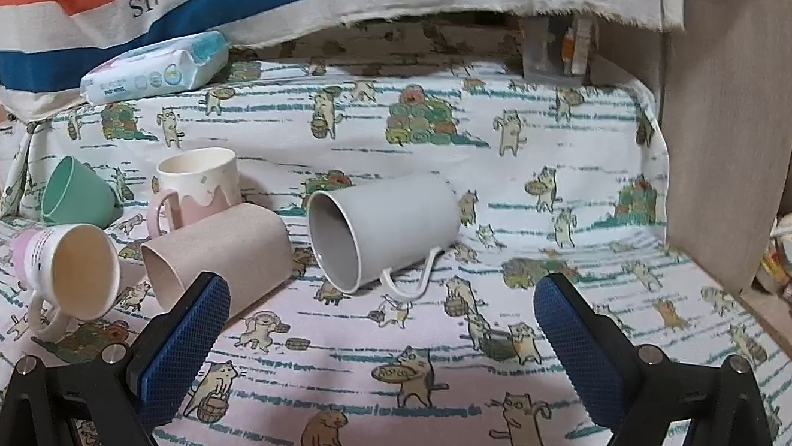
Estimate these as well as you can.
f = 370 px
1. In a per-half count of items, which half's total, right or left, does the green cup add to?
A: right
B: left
B
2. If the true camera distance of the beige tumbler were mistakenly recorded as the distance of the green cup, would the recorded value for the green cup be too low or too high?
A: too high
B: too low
B
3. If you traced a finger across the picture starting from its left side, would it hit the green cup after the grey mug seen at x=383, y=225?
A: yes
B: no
B
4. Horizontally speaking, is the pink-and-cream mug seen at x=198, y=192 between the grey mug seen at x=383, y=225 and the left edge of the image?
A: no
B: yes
B
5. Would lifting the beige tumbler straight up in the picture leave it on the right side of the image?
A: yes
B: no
B
